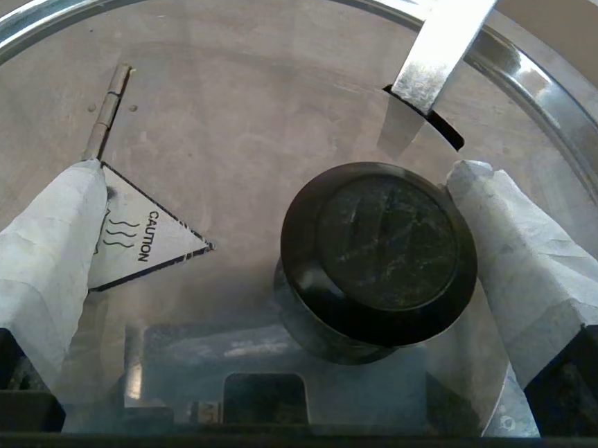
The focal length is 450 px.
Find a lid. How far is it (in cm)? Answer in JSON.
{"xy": [239, 101], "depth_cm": 15.0}
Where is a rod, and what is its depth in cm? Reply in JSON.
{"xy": [446, 33], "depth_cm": 13.4}
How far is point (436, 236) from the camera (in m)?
0.09
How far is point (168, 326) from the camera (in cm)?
9.5
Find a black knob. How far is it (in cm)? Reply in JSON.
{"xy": [381, 257], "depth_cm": 9.6}
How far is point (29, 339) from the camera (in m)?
0.07
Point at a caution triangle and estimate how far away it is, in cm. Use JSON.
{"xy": [148, 244], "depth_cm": 12.6}
